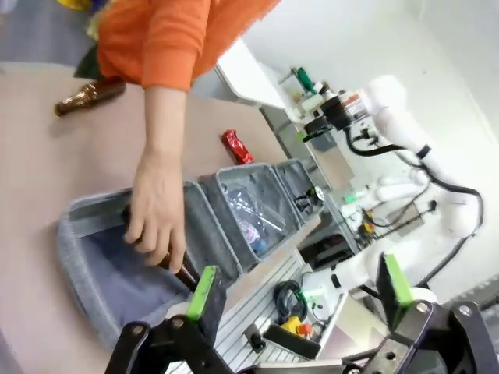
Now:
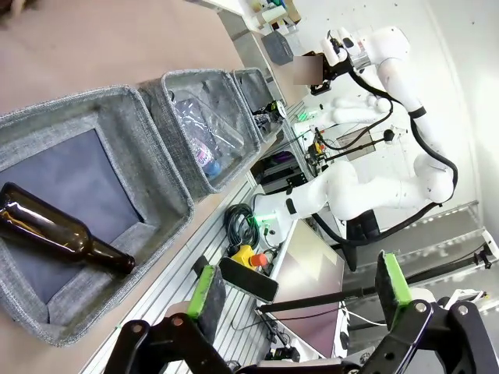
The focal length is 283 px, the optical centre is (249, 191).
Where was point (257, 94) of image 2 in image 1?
[299, 182]
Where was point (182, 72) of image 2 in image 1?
[232, 168]
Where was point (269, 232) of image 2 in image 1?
[317, 306]
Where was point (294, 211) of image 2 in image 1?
[338, 285]
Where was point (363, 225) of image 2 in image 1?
hidden
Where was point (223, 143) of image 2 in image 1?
[268, 225]
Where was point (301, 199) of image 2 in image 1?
[345, 273]
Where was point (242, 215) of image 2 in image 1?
[290, 290]
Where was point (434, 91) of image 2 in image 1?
[473, 152]
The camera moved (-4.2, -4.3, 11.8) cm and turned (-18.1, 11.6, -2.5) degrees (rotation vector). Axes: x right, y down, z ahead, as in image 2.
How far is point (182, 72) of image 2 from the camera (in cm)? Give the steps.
Match in image 1: (232, 168)
Lens distortion: too large to triangulate
Estimated depth ≈ 46.8 cm
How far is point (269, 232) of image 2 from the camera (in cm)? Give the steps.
Match in image 1: (317, 306)
Lens distortion: too large to triangulate
Estimated depth ≈ 103.3 cm
